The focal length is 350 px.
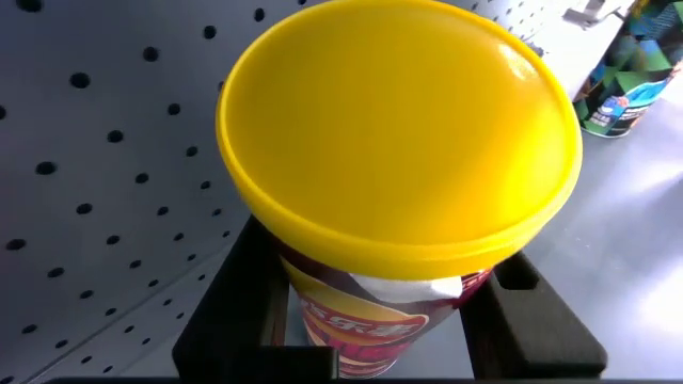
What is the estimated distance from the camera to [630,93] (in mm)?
339

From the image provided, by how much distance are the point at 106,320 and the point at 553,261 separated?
33.4 centimetres

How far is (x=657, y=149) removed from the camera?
37.3 centimetres

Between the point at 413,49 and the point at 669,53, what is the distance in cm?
37.5

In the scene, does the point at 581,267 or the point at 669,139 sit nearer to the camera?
the point at 581,267

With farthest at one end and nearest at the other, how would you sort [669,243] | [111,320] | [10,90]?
[669,243] → [111,320] → [10,90]

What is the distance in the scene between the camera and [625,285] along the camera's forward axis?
0.271 metres

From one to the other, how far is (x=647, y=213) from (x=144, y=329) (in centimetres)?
43.8

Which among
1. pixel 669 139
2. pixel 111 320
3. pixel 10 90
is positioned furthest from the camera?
pixel 669 139

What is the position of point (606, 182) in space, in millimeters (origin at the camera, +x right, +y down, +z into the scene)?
(266, -15, 343)

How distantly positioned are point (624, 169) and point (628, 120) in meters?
0.053

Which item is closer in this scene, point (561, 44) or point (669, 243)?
point (669, 243)

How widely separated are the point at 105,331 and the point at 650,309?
389mm

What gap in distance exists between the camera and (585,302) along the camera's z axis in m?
0.262

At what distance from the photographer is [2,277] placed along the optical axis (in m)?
0.148

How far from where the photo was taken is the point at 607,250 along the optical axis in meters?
0.292

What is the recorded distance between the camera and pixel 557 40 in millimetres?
489

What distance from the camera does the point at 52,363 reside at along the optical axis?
0.209m

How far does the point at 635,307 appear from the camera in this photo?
0.260 m

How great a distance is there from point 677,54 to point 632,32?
41 mm

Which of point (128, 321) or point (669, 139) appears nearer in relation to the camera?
point (128, 321)

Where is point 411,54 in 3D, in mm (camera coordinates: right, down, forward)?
(15, -30, 73)

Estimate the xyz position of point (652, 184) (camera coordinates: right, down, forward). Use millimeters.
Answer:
(311, -14, 342)
